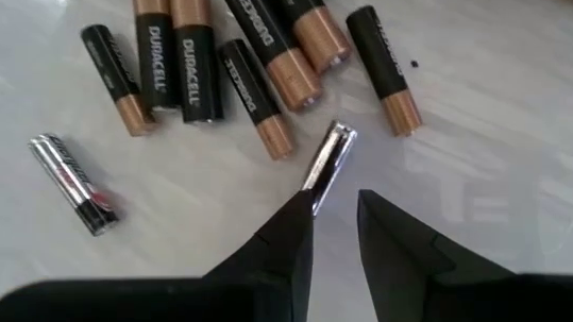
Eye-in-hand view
1. Is the point at (407, 203) at a shallower depth than the point at (10, 74)? (yes/no)
Yes.
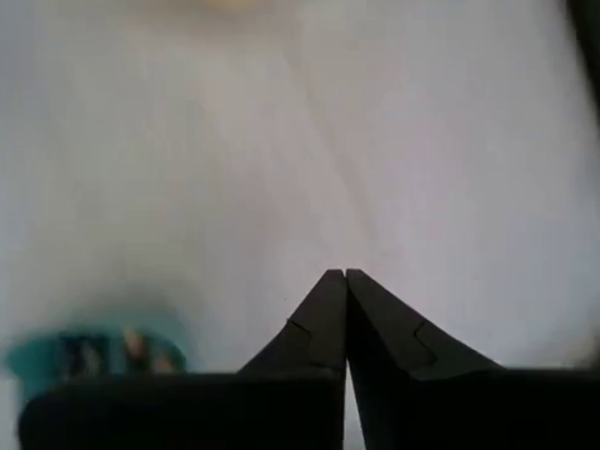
2. Is the point at (518, 191) at a shallower depth than the point at (0, 285)? (yes/no)
No.
